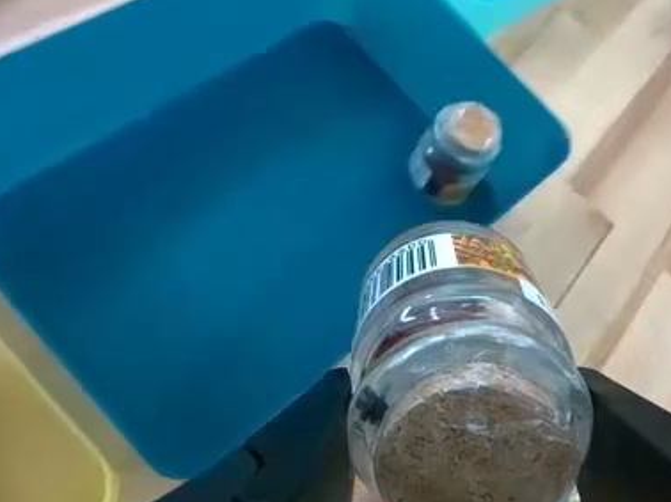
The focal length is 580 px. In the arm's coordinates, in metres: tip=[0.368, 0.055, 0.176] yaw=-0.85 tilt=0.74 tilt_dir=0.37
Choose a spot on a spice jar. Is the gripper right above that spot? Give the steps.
Spice jar: at (469, 405)
Spot straight below the gripper: (466, 393)
Error right in the picture ≈ -0.010 m
Error up in the picture ≈ -0.006 m
Picture right, in the arm's axes = (cos(yaw), sin(yaw)) = (cos(-0.85), sin(-0.85)) = (0.660, -0.751)
Picture up, in the arm's axes = (-sin(yaw), cos(yaw)) = (0.751, 0.660)
Move = error right * picture right + error up * picture up = -0.010 * (0.660, -0.751) + (-0.006) * (0.751, 0.660) = (-0.011, 0.004) m
Target = tip + move = (0.368, 0.055) + (-0.011, 0.004) = (0.357, 0.059) m
Length of the move = sqrt((-0.011)^2 + 0.004^2) = 0.012 m
Lined up (within 0.02 m)? 0.012 < 0.02, so yes
